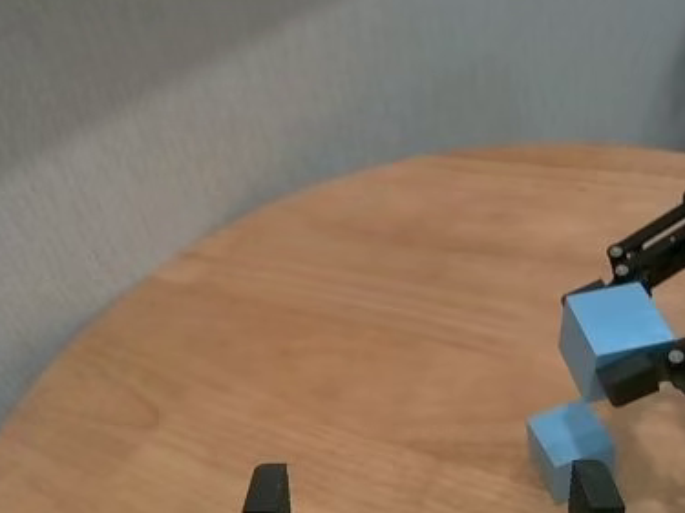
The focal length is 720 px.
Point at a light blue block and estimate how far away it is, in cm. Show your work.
Pixel: (565, 433)
Opposite edges: (536, 465), (604, 429)
Apparent size = sqrt((604 - 536)**2 + (465 - 429)**2) = 77 px
Physical size ~ 3.5 cm
Distance from the camera = focal length * physical size / apparent size = 720 * 3.5 / 77 = 32.7 cm
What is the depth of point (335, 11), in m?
0.584
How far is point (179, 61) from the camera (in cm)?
49.6
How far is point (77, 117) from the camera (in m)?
0.456
